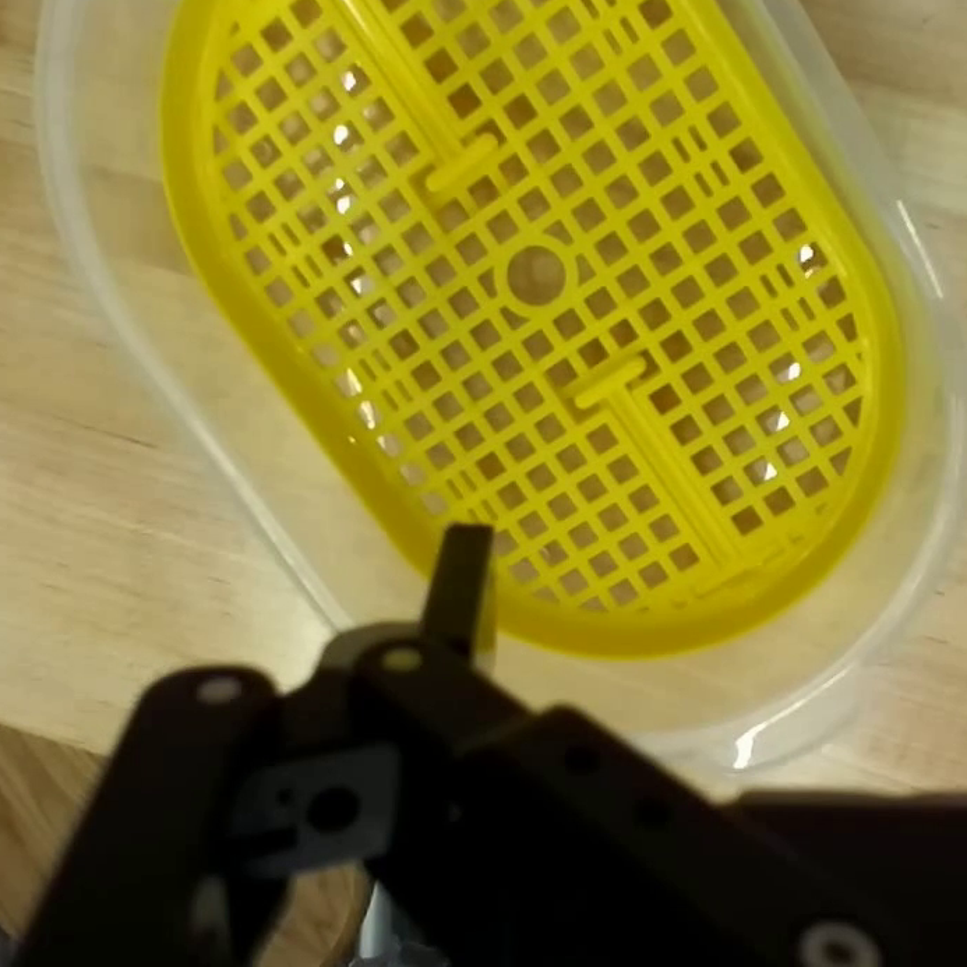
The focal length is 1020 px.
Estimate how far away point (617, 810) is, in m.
0.09
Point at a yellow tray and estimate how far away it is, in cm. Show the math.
Pixel: (535, 264)
Endpoints: (297, 409), (778, 108)
Apparent span = sqrt((778 - 297)^2 + (409 - 108)^2) = 567 px
Real span: about 16.3 cm
Depth = focal length * real span / apparent span = 1020 * 16.3 / 567 = 29.3 cm
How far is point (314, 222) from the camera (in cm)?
30.1
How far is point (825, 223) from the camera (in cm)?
26.9
